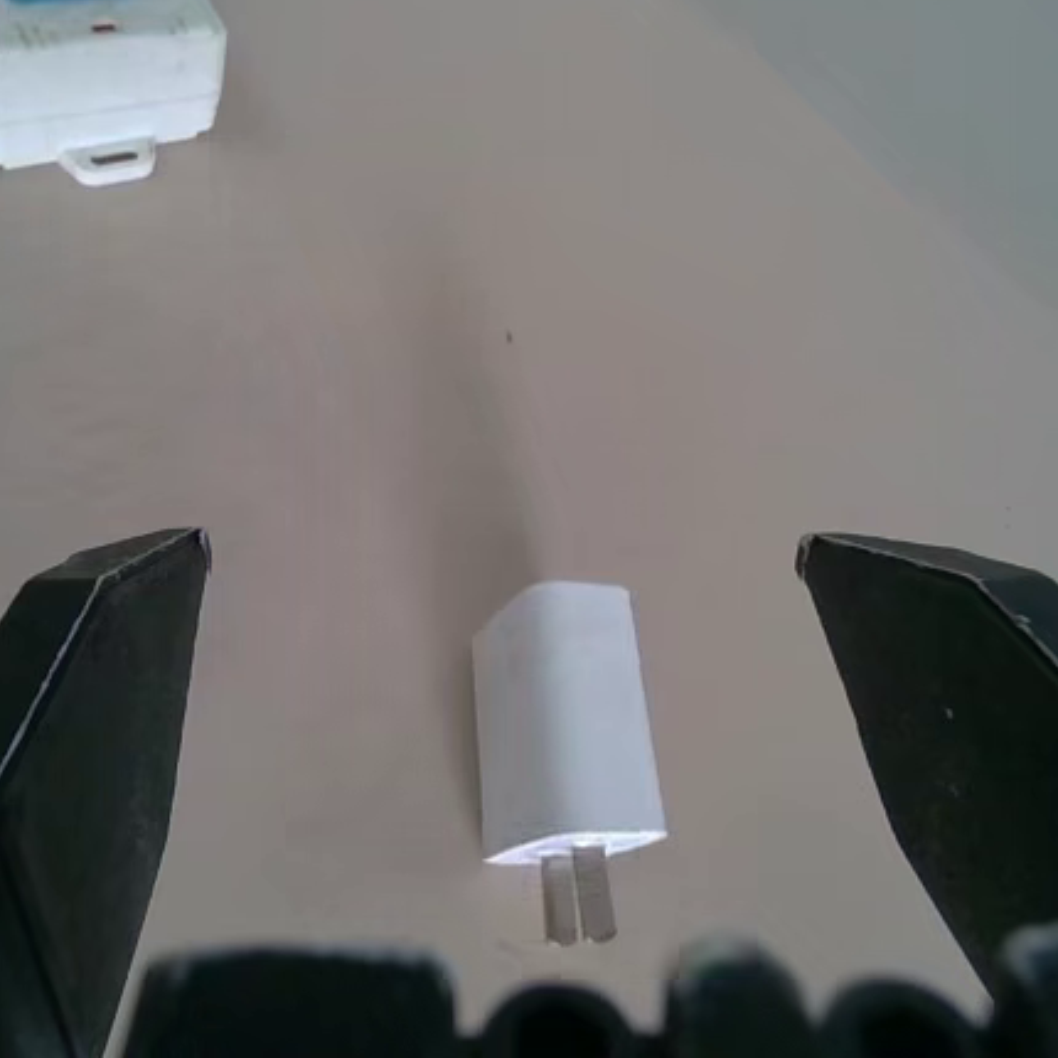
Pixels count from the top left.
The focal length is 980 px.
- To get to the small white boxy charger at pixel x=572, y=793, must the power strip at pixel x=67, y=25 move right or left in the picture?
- right
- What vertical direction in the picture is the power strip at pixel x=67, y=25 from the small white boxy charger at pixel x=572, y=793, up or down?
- up
